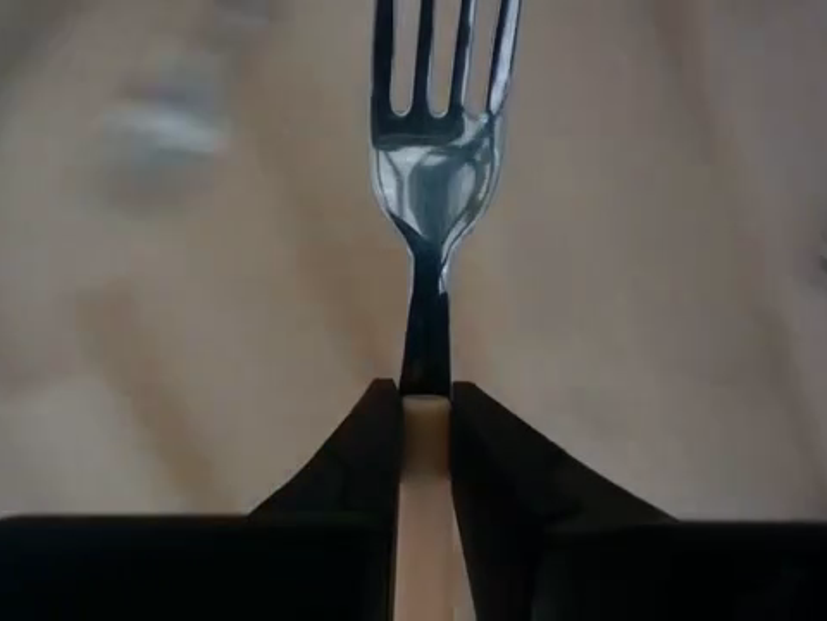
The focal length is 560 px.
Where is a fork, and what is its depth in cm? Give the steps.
Pixel: (435, 147)
Endpoints: (375, 192), (490, 199)
Size in pixels = √((490 - 375)² + (199 - 192)²) = 115 px
Actual size ≈ 1.9 cm
Distance from the camera = focal length × actual size / size in pixels = 560 × 1.9 / 115 = 9.3 cm
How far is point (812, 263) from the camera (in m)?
0.186
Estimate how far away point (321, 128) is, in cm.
19.2
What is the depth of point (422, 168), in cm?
9.1
